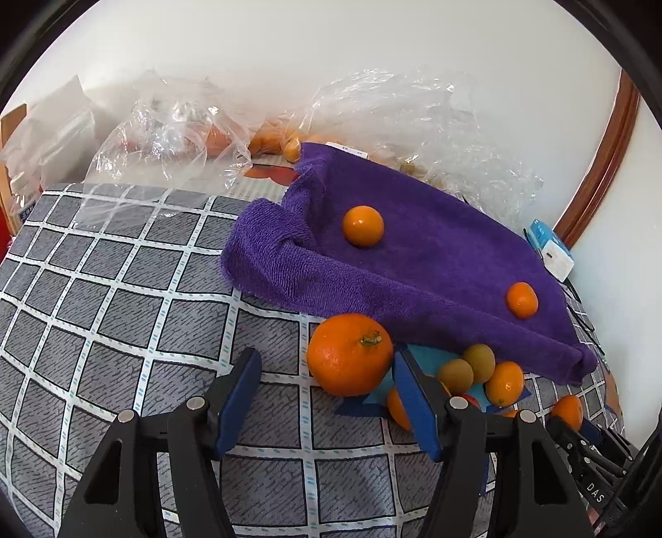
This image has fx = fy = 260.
(1) If the larger orange at pixel (350, 350) were nudged slightly to the left from the camera's view, would the larger orange at pixel (350, 350) and the large orange at pixel (504, 387) end up closer together or further apart?
Solution: Further apart
(2) Which is horizontally closer to the right edge of the image, the large orange at pixel (504, 387) or the larger orange at pixel (350, 350)?
Solution: The large orange
(3) Which vertical edge of the picture, right or left, is furthest from the purple towel at pixel (440, 273)?
Solution: Left
(4) Drag the purple towel at pixel (440, 273) horizontally toward the nearest side edge of the frame. Which of its sides is at the back, left or right?
Solution: Left
